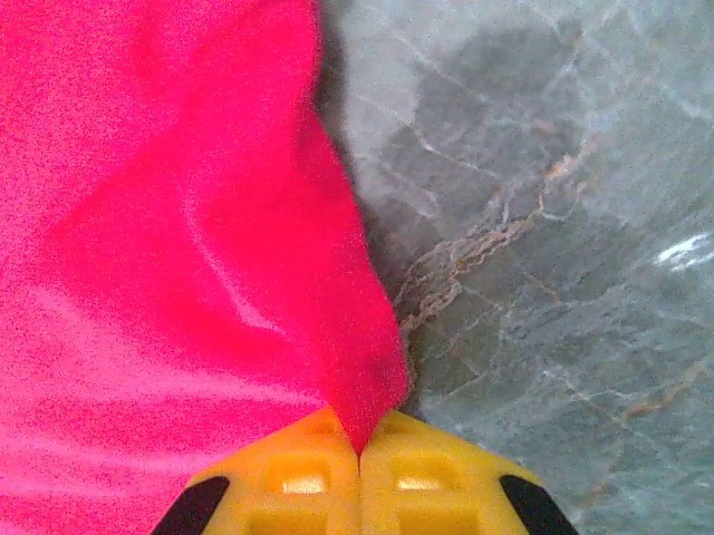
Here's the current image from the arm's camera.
Given 0.05 m, is the surface at (x=179, y=19) nearer the camera than that? Reply YES or NO.
Answer:
NO.
The surface at (x=482, y=62) — depth?
Answer:
0.073 m.
Tell me if the surface at (x=661, y=152) is beyond 0.1 m from the camera. Reply YES or NO.
Answer:
NO.
